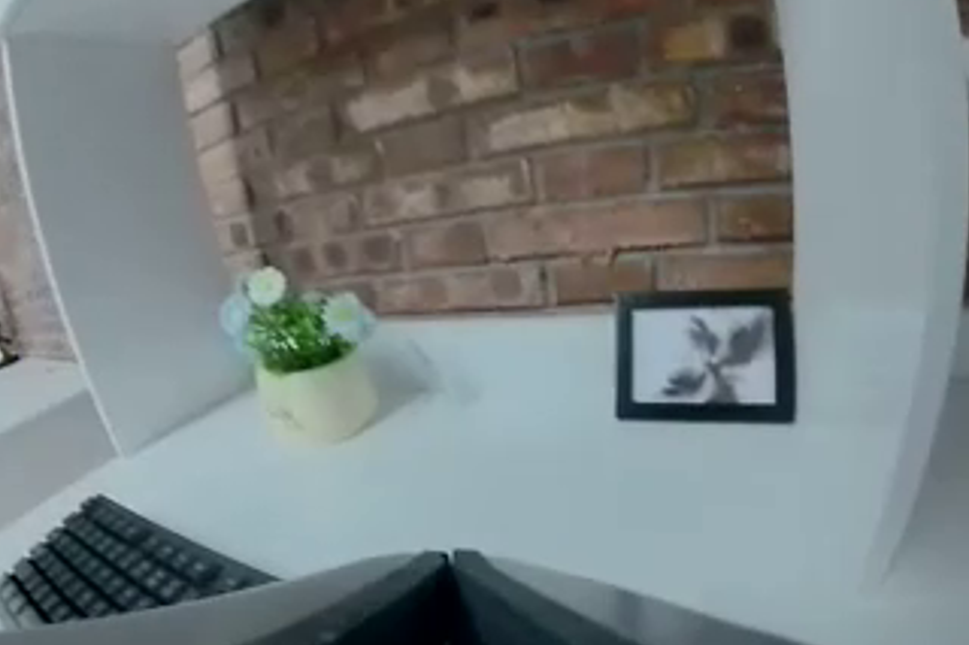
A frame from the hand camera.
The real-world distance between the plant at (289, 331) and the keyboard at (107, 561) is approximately 9.6 in.
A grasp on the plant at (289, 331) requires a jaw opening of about 3.2 in.
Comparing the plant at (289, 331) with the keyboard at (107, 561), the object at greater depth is the plant.
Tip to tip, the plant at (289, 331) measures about 5.1 in.
